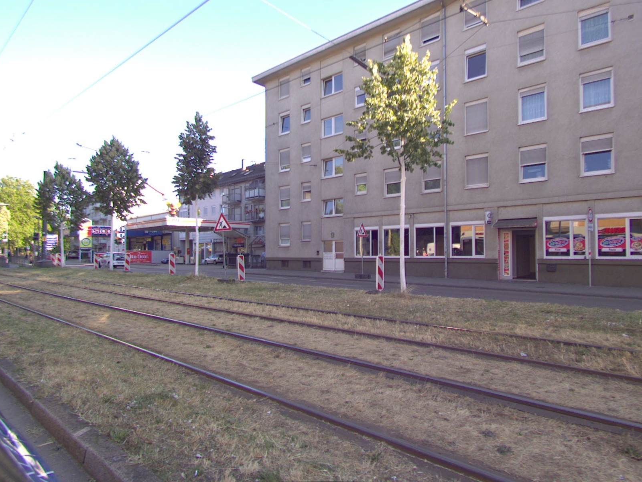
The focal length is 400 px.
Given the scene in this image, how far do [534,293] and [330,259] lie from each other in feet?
46.1

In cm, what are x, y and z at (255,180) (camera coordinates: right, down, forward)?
(-912, -823, 5613)

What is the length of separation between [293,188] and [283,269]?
5.88m

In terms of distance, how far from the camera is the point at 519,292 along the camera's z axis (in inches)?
595

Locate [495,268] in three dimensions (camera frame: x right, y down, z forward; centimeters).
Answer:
(856, 131, 1943)

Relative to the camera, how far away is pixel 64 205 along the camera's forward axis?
3087 cm

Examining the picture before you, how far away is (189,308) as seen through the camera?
10.4 m

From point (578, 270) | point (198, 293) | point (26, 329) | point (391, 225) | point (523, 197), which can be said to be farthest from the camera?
point (391, 225)

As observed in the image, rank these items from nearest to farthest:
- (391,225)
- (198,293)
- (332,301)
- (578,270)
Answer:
(332,301) → (198,293) → (578,270) → (391,225)

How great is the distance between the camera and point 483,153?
19.9m

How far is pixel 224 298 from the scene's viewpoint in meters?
12.5

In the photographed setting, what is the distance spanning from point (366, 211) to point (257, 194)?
31.8 meters

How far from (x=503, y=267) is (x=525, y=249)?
13.6 feet

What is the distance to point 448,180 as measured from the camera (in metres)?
21.0

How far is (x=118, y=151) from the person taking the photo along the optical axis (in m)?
25.5

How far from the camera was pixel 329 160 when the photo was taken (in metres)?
27.1

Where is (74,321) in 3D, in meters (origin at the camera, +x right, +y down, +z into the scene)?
(-5.08, 1.62, 8.39)

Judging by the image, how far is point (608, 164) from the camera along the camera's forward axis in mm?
20305

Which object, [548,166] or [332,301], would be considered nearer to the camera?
[332,301]

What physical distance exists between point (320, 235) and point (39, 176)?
89.3ft

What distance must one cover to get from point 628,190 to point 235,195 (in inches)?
2019

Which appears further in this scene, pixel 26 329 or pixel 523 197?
pixel 523 197
